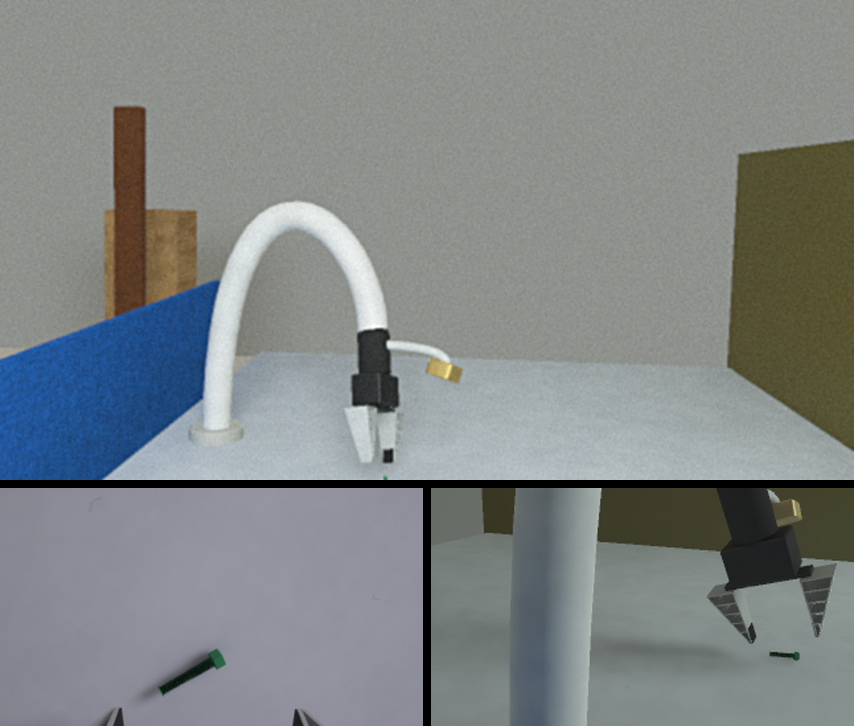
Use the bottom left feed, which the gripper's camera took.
Question: Ranking pixel (146, 526) and pixel (312, 503) by distance from the camera, which comes out farther?
Answer: pixel (312, 503)

Question: Is distance camera to the bolt seen at (194, 671) smaller than 7 centimeters?
Answer: no

Question: Which object has the greater depth, pixel (412, 502) or pixel (91, 557)?
Answer: pixel (412, 502)

Question: What's the distance to pixel (199, 549) from the camera position?
Answer: 15.7 centimeters

Question: Tell me how far into the scene pixel (243, 613) sits, measured from the camera.
Answer: 17.2 centimeters

Question: Estimate the camera's range to pixel (287, 578).
Answer: 17.7 centimeters

